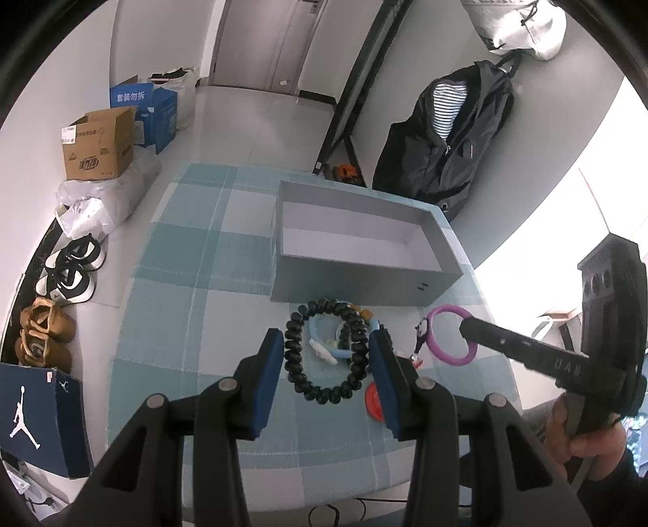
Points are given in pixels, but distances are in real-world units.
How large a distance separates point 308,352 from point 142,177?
92.2cm

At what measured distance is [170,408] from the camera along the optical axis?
64mm

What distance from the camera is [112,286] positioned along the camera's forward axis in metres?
0.52

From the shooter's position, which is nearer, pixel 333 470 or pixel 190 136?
pixel 333 470

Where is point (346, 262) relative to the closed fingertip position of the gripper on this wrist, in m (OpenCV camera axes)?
(0.015, -0.044, 0.052)

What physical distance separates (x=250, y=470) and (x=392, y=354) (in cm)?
13.4

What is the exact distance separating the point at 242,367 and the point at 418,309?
221 millimetres

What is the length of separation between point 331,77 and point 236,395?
2.46 meters

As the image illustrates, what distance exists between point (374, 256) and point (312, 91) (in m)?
2.29

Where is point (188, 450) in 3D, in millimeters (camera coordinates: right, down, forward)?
(-95, 121, 122)

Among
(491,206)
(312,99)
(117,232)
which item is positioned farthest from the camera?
(312,99)

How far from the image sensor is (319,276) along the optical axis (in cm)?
19.2

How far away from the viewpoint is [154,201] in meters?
0.73

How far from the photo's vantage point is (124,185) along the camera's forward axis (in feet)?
1.95

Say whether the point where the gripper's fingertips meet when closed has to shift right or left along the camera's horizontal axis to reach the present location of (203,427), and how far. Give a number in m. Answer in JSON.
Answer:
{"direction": "left", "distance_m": 0.034}

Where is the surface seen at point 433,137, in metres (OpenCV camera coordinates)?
(0.198, -0.254, 0.376)

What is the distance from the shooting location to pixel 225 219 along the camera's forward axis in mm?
251

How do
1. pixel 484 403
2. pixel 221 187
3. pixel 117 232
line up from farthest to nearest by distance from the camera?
1. pixel 117 232
2. pixel 221 187
3. pixel 484 403

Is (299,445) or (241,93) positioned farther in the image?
(241,93)

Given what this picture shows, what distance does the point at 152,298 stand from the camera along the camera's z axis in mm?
175

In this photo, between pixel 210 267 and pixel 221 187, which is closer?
pixel 210 267

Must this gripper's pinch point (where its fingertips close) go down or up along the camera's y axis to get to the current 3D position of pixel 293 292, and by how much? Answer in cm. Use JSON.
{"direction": "up", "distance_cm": 2.1}

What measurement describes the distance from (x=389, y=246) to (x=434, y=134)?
0.26 metres

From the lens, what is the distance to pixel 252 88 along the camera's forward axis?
1739 millimetres

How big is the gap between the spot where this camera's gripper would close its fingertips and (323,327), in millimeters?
86

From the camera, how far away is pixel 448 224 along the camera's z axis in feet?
1.29

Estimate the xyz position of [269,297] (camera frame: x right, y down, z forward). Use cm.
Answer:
(-4.9, 1.9, 21.7)
